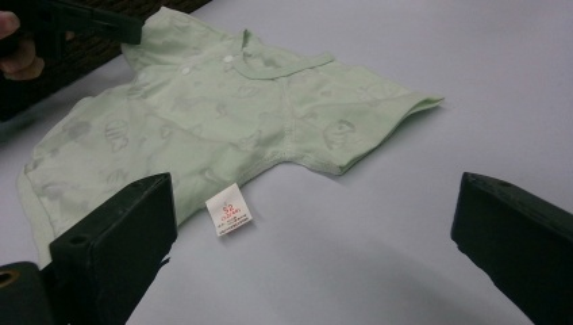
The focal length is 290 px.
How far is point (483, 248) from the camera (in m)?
0.08
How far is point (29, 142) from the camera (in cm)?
27.9
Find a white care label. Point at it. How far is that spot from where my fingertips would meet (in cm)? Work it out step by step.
Where the fingertips would meet: at (309, 179), depth ≈ 11.2 cm
White care label: at (230, 209), depth ≈ 16.3 cm
Forward = object depth - fingertip depth = 16.3 - 11.2 = 5.1 cm
Right of the fingertips ≈ -4.0 cm
Down from the fingertips ≈ 2.0 cm
Straight-line distance = sqrt(forward^2 + right^2 + down^2) = sqrt(5.1^2 + (-4.0)^2 + 2.0^2) = 6.8 cm
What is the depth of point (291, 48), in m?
0.28
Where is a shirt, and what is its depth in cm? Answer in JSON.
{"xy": [203, 115], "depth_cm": 22.6}
